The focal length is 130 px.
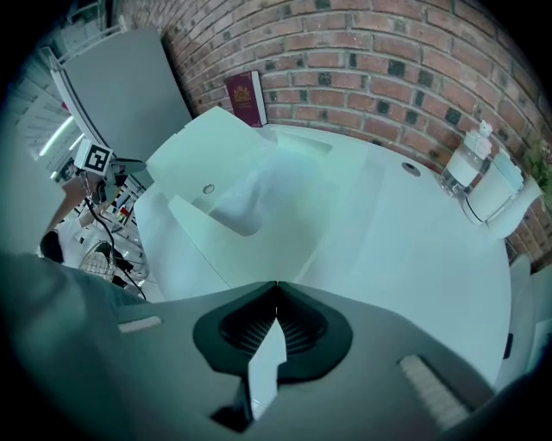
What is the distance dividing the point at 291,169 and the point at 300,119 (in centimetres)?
28.3

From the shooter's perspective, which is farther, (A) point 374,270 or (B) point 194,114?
(B) point 194,114

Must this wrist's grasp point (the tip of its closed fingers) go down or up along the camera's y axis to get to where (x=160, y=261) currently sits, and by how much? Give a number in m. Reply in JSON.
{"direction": "down", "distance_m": 0.034}

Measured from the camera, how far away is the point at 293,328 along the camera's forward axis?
0.082 meters

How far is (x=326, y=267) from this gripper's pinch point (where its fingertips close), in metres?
0.093

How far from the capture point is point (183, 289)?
0.167 metres

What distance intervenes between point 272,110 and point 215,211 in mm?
460

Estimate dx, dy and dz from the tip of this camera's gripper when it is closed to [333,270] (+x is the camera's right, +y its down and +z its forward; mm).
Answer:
(80, 18, 55)

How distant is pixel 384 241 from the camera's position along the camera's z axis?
168 millimetres

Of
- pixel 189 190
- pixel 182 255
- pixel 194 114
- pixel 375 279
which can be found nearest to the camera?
pixel 375 279

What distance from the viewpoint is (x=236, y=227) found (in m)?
0.213

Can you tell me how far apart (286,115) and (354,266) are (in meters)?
0.527

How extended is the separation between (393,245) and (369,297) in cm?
9.0

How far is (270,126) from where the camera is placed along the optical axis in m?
0.462

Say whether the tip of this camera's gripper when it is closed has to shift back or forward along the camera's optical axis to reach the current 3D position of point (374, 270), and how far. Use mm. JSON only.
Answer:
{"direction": "forward", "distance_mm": 44}

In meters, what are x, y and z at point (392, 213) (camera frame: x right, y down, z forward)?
(0.202, -0.008, 0.190)

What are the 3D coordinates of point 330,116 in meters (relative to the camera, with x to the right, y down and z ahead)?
(0.166, -0.324, 0.340)

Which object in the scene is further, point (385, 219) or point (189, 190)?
point (189, 190)

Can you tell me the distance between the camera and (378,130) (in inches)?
11.26

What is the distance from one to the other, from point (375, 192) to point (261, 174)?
24.1 centimetres

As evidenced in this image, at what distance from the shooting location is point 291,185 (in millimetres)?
251

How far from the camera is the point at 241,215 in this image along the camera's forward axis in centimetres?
22.6

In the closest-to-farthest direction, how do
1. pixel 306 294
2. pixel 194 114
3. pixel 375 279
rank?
pixel 306 294 → pixel 375 279 → pixel 194 114

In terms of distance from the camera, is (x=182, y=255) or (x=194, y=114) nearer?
(x=182, y=255)

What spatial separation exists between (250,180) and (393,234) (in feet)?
0.953

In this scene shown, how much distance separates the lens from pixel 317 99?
316 millimetres

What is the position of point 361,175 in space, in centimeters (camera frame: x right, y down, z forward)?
(17.9, -9.2, 24.8)
